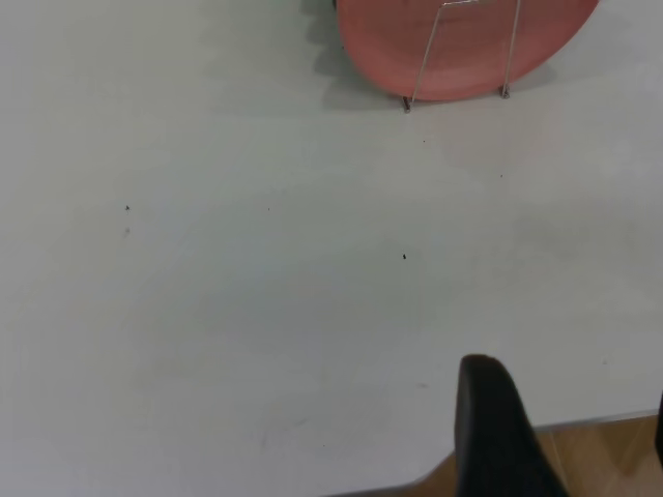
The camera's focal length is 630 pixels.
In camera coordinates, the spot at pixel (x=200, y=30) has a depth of 0.552m.
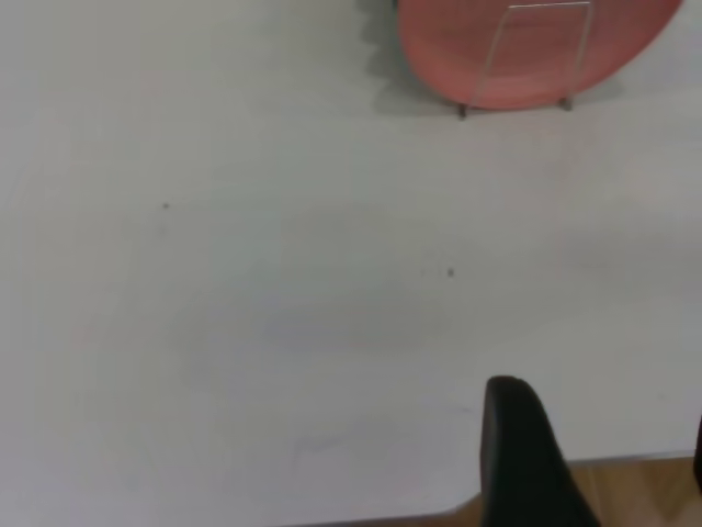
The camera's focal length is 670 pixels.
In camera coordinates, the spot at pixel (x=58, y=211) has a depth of 0.476m.
